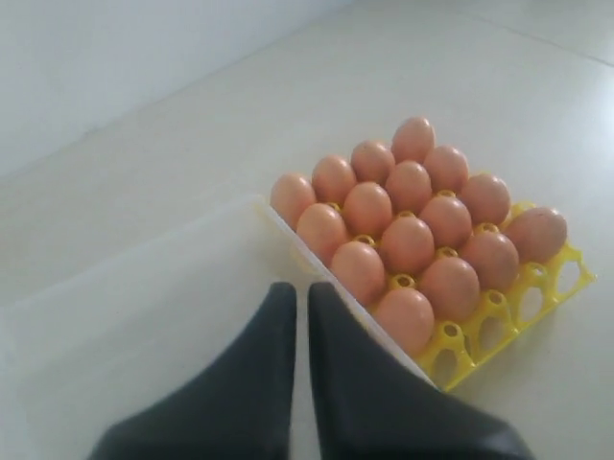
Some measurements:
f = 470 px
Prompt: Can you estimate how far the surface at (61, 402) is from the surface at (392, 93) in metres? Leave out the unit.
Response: 0.505

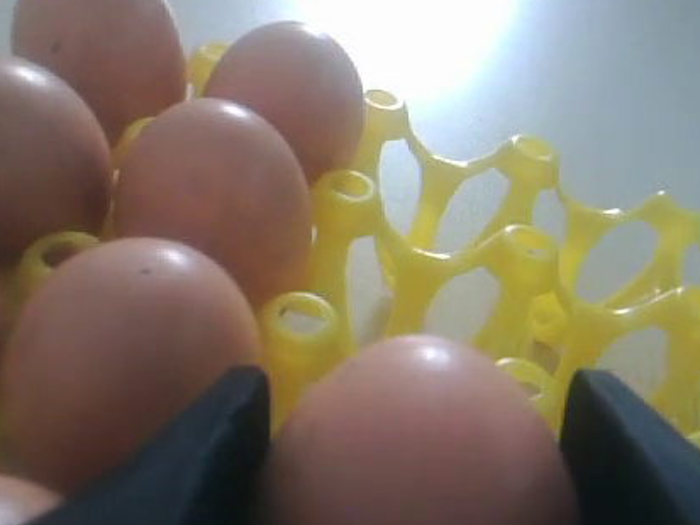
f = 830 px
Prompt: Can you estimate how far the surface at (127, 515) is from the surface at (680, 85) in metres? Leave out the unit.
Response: 0.413

